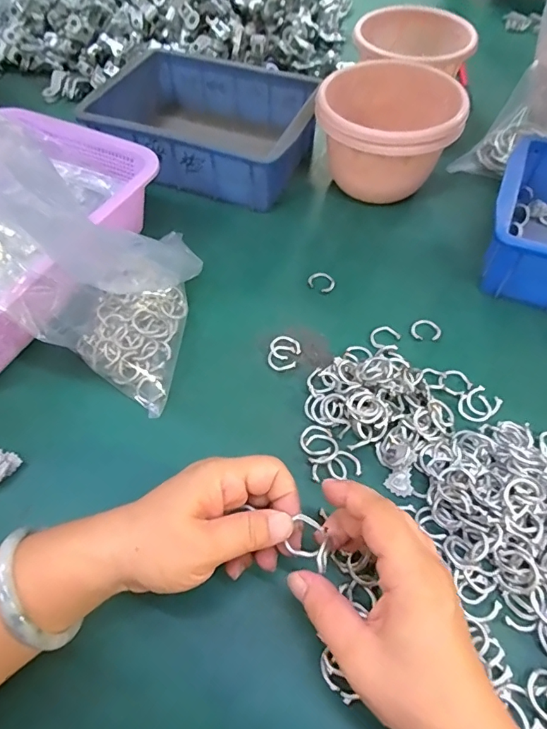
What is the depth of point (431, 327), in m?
0.418
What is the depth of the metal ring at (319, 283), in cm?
45.5
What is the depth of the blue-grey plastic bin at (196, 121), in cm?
54.6
